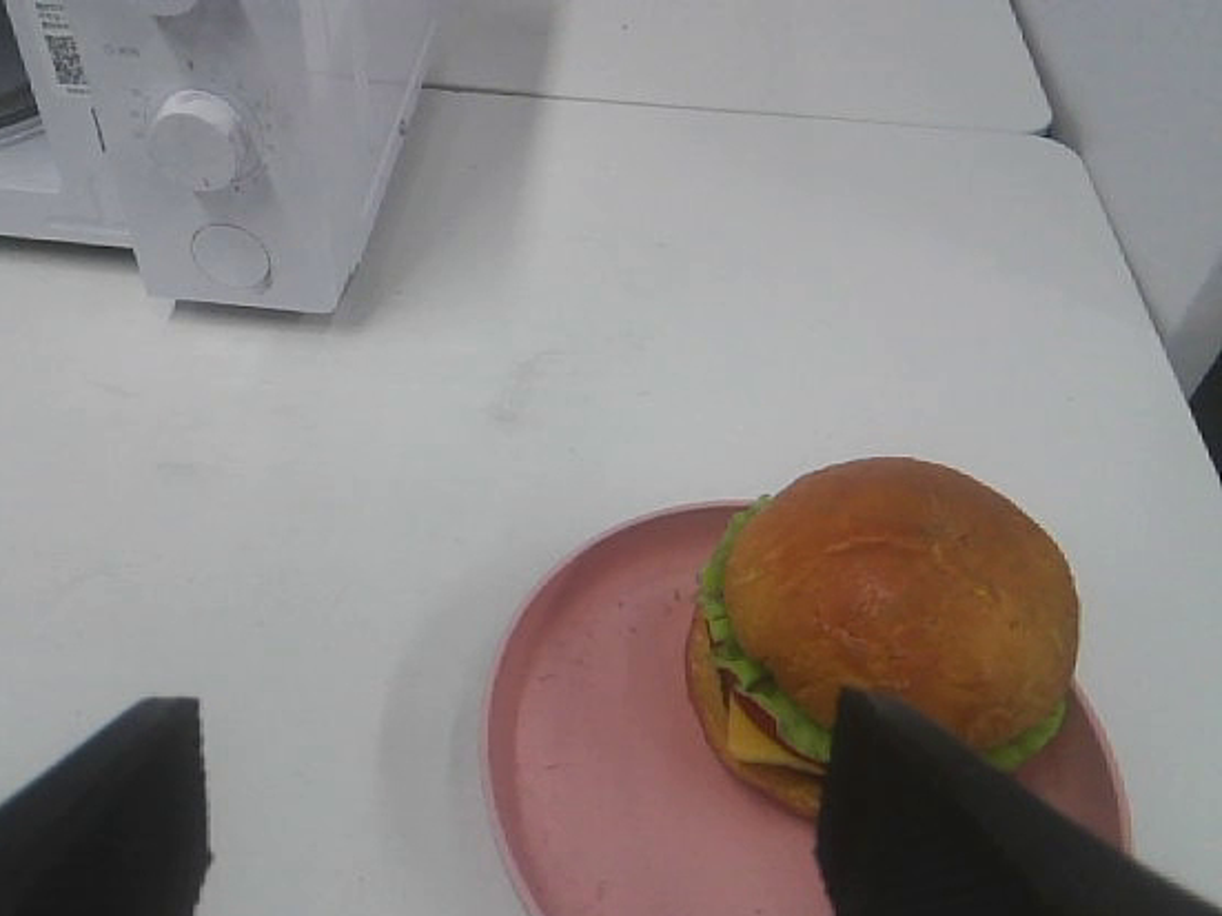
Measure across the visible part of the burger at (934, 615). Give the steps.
True size ≈ 12.3 cm
Edge pixels: (687, 673), (1073, 583)
Apparent size = √((1073 - 687)² + (673 - 583)²) = 396 px
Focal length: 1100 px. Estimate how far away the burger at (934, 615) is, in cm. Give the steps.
Distance from the camera = focal length × true size / apparent size = 1100 × 12.3 / 396 = 34.2 cm
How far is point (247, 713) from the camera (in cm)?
40.4
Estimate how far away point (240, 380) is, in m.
0.522
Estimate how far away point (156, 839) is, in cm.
10.4
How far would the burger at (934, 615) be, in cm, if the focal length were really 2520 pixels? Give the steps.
Distance from the camera = focal length × true size / apparent size = 2520 × 12.3 / 396 = 78.3 cm
